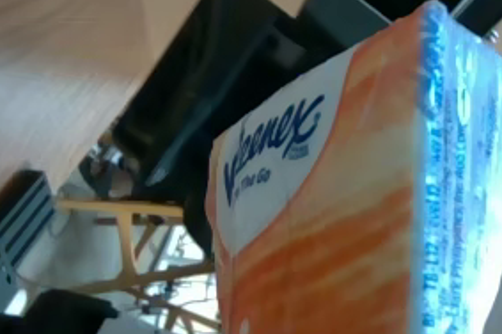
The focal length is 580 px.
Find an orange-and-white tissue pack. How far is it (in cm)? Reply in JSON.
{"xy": [373, 166], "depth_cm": 6.1}
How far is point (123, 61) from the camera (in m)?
0.833
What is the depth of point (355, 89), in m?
0.066
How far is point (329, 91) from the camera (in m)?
0.069
